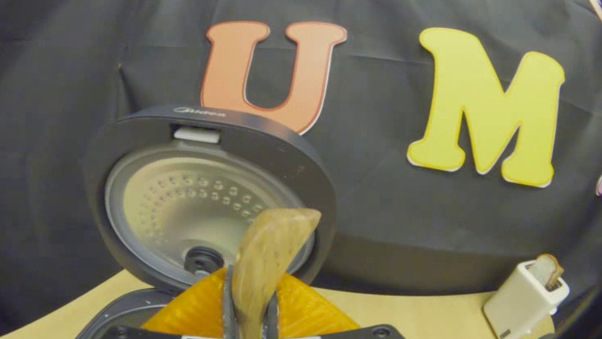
- Give the 3D distance separating the surface at x=473, y=176 and the wooden spoon near x=265, y=260. Answer in m.
= 0.496
- Is the camera closer to the surface at x=471, y=111 than to the wooden spoon near x=265, y=260? Return a boolean.
= False
- Compute the norm of the vector from the surface at x=442, y=92 to the surface at x=189, y=330. Answer in m.
= 0.541
